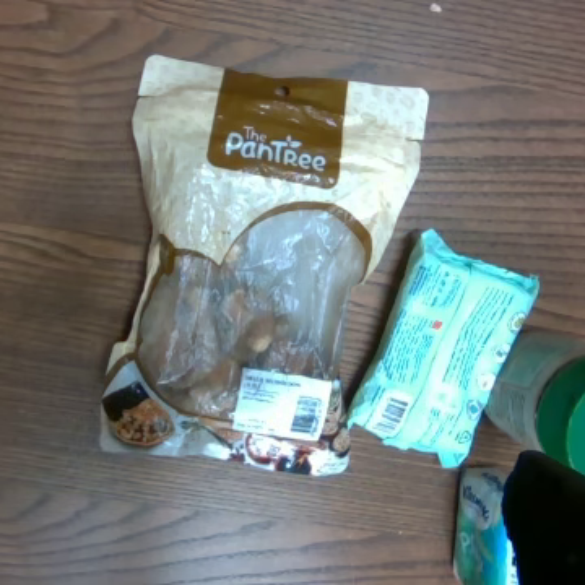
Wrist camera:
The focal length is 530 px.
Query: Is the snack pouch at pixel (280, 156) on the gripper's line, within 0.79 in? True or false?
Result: false
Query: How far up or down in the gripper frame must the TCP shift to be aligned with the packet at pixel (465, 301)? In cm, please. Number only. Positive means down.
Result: 5.9
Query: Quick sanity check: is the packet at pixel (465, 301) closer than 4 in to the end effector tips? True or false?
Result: false
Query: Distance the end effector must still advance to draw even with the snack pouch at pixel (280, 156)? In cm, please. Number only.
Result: 21.1
